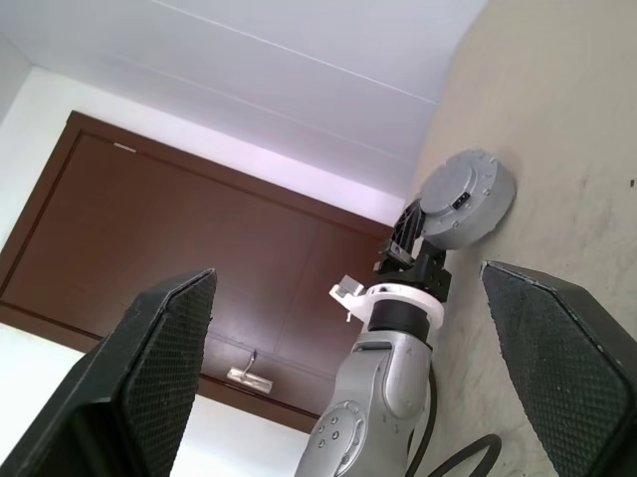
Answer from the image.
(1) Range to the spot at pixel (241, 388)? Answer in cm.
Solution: Approximately 110.5 cm
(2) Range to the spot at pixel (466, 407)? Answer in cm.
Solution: Approximately 28.2 cm
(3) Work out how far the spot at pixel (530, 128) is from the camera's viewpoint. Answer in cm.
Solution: Approximately 32.7 cm
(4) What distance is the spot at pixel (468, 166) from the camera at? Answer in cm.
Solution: Approximately 33.1 cm
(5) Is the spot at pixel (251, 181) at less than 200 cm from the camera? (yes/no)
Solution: Yes
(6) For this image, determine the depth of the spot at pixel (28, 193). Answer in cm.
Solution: Approximately 114.0 cm
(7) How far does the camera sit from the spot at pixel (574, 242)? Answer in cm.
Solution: Approximately 22.9 cm
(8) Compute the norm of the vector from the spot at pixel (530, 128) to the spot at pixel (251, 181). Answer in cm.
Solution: Approximately 96.4 cm
